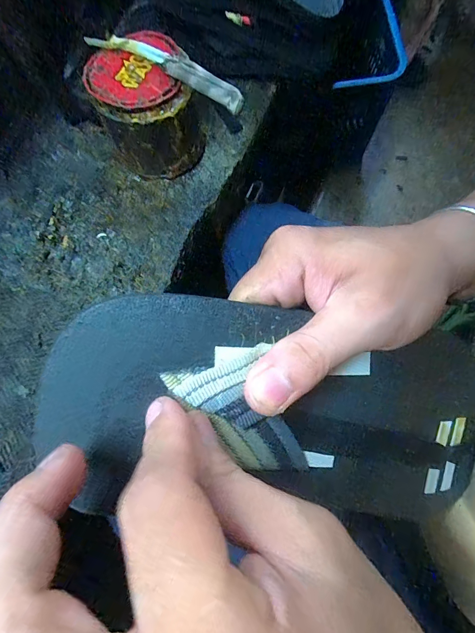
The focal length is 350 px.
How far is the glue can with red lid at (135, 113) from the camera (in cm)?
39.6
